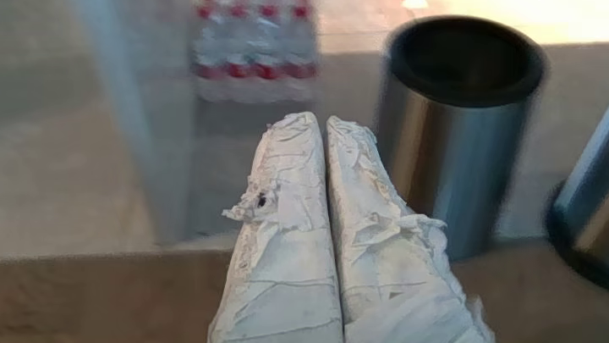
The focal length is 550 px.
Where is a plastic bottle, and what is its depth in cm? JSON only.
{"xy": [299, 31], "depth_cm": 105.6}
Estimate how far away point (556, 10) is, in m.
1.380
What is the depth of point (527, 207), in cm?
94.9
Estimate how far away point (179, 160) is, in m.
0.943
